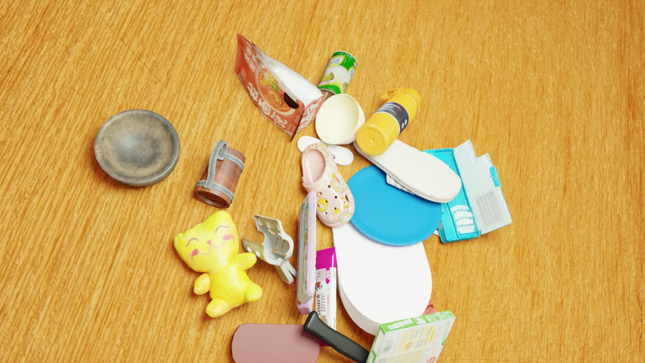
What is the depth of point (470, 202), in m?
1.048
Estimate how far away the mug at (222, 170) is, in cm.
95.6
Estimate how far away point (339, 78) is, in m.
1.081
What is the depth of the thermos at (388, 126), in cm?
107.0
